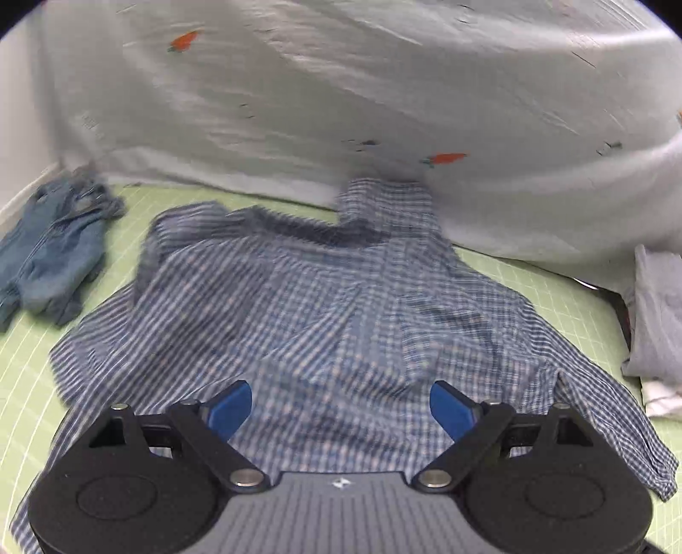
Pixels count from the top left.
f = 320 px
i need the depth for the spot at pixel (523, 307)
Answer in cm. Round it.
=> Approximately 45 centimeters
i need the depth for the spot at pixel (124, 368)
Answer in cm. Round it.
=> Approximately 25 centimeters
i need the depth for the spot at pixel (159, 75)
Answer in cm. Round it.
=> Approximately 37 centimeters
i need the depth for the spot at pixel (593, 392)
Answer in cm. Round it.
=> Approximately 36 centimeters
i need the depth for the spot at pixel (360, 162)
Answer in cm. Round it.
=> Approximately 48 centimeters
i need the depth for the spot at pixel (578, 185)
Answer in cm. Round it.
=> Approximately 38 centimeters
